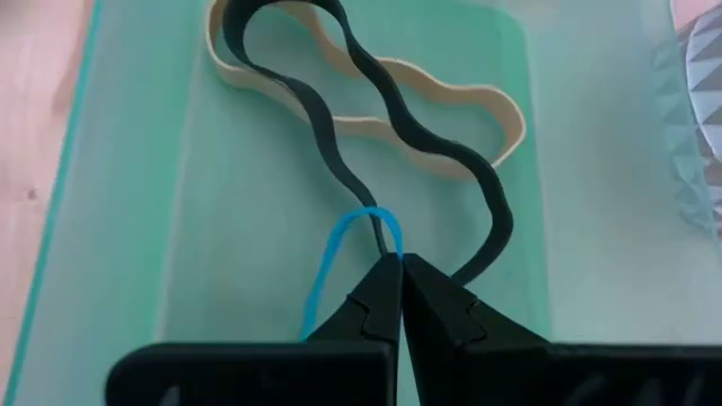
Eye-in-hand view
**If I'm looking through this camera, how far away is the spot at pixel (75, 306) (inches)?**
4.9 inches

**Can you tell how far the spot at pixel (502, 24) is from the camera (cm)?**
20.2 centimetres

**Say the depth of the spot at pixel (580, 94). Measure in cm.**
20.3 centimetres

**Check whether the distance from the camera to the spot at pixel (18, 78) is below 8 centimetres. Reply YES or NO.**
NO

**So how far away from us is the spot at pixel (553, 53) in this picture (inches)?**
8.1 inches

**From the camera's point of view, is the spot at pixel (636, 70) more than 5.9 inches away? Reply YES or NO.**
YES

